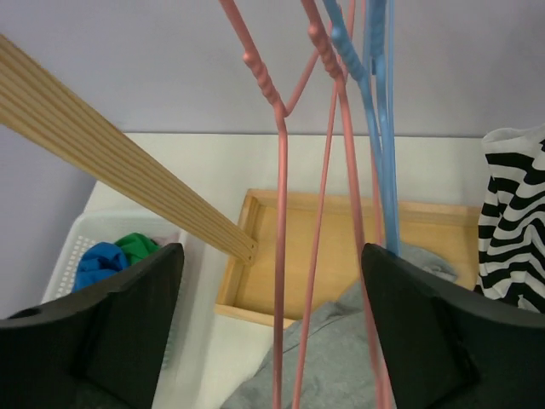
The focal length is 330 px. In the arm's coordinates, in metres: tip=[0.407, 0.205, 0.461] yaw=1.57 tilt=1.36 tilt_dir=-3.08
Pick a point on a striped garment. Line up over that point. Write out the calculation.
Striped garment: pixel (512, 221)
Going straight down, the gripper lands at: (351, 340)
Error right in the image ≈ 0.198 m
Error up in the image ≈ 0.100 m
Image right, in the arm's axes = (cos(yaw), sin(yaw)) = (cos(1.57), sin(1.57)) = (0.001, 1.000)
Image up, in the arm's axes = (-sin(yaw), cos(yaw)) = (-1.000, 0.001)
Move = error right × image right + error up × image up = 0.198 × (0.001, 1.000) + 0.100 × (-1.000, 0.001) = (-0.100, 0.198) m
Goal = tip + move = (0.407, 0.205) + (-0.100, 0.198) = (0.307, 0.403) m
Distance to move = √((-0.100)² + 0.198²) = 0.222 m
Lined up already (within 0.02 m)? 0.222 ≥ 0.02, so no
